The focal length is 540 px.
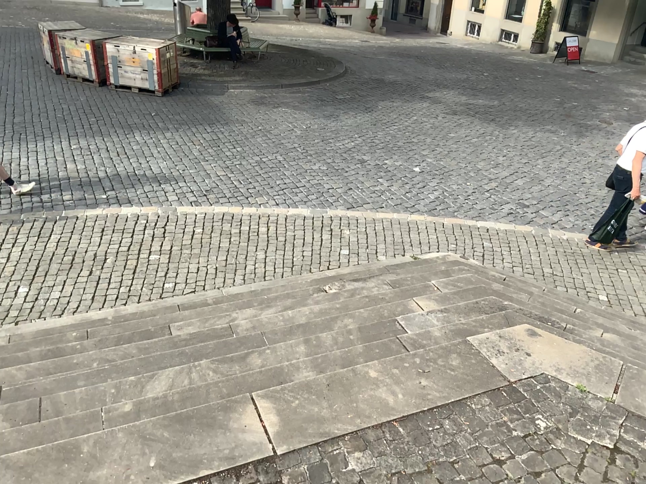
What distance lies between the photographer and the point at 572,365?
2674mm

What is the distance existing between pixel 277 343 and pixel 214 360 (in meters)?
0.40

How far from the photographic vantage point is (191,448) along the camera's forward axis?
6.87ft

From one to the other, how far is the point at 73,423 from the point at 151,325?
160cm

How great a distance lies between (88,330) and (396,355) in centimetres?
237

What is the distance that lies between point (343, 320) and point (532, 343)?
3.81 feet

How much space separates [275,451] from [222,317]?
6.12ft

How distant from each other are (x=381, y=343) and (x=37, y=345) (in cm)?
234

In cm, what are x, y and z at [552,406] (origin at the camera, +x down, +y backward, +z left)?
(74, -244, -107)

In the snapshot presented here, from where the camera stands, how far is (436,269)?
15.5 ft

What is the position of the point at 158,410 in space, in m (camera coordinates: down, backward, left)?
(0.74, -2.35, 0.69)

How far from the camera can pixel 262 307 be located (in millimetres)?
4109

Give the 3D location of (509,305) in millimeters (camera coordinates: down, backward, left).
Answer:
(404, -3459, -1236)

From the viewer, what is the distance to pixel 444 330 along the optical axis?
2.98 m

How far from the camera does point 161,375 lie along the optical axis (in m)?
2.76

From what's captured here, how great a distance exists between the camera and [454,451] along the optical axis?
2182 millimetres

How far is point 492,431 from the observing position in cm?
229

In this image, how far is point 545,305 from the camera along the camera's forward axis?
357 cm
